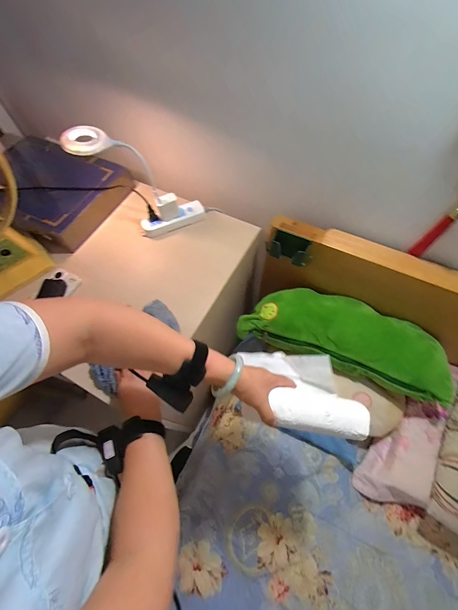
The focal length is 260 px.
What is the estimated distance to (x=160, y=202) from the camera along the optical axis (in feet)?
2.201

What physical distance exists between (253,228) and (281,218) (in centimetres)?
8.5

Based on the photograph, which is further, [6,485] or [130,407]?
[130,407]

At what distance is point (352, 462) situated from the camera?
72.9 centimetres

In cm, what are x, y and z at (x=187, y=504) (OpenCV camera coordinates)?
(-11.5, 55.5, 73.4)

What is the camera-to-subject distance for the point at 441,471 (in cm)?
62.8

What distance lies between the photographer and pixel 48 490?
23.3 cm

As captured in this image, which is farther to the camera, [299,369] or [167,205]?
[167,205]

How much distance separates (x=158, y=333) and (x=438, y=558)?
89.3 centimetres

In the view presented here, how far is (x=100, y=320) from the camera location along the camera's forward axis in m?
0.299

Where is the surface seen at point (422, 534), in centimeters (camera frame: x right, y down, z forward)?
(49.5, 58.7, 67.2)

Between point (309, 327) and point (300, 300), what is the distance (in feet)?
0.236

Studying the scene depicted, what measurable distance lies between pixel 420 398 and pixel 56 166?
1.349m

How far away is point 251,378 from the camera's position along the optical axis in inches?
15.40

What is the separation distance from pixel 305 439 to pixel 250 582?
350 mm

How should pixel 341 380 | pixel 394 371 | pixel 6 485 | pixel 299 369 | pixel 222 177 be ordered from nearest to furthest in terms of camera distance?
pixel 6 485, pixel 299 369, pixel 394 371, pixel 341 380, pixel 222 177

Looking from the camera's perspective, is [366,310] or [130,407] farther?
[366,310]

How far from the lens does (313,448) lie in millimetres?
752

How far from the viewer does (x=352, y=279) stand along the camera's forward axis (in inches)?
43.49

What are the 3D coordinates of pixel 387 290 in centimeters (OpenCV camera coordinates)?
(65.4, -5.9, 109.0)

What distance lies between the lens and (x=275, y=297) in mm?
717

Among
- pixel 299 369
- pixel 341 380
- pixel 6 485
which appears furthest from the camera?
pixel 341 380

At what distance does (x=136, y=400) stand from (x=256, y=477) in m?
0.482
